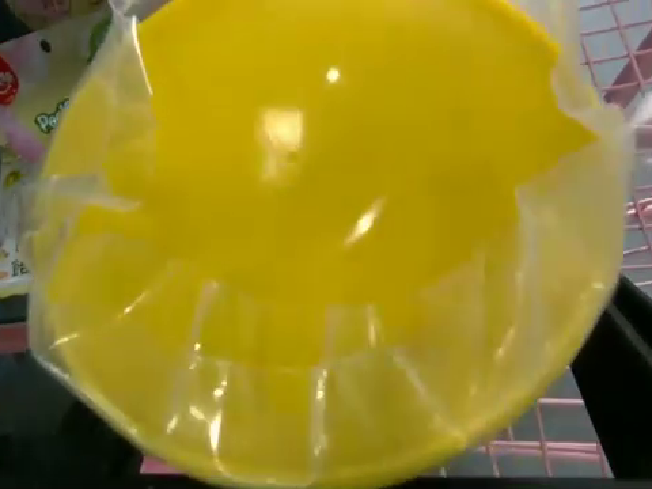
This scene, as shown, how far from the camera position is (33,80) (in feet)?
0.993

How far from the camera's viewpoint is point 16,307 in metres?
0.464

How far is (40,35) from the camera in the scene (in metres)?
0.289

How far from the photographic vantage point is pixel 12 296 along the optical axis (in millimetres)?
469

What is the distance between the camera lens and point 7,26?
17.90 inches
